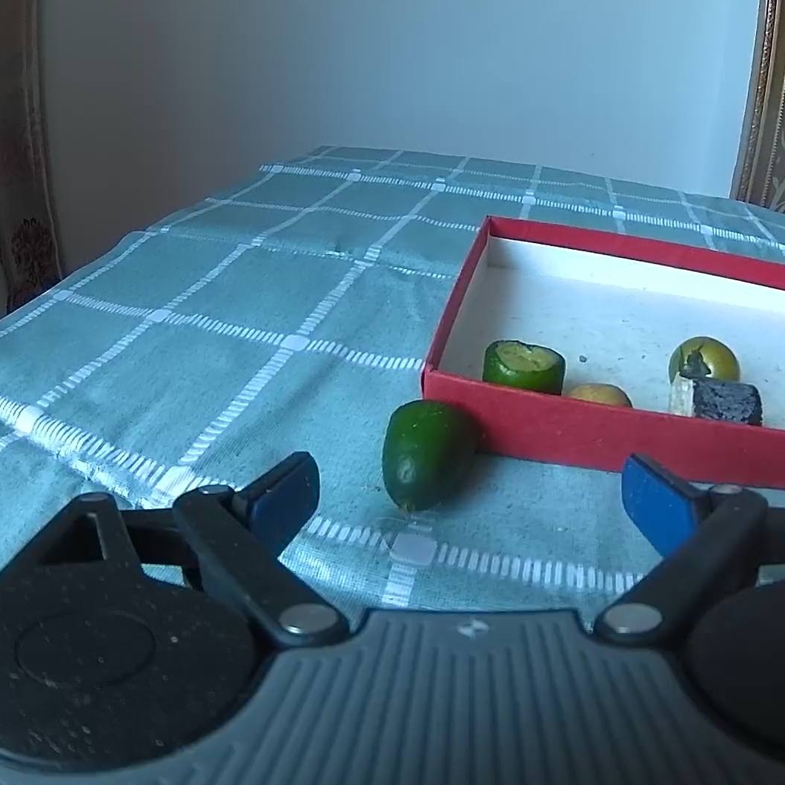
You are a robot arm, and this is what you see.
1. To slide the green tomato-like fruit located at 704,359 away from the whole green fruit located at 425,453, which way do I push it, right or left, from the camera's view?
Right
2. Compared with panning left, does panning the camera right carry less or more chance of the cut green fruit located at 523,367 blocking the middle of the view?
More
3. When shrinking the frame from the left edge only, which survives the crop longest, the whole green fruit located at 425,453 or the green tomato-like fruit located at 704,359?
The green tomato-like fruit
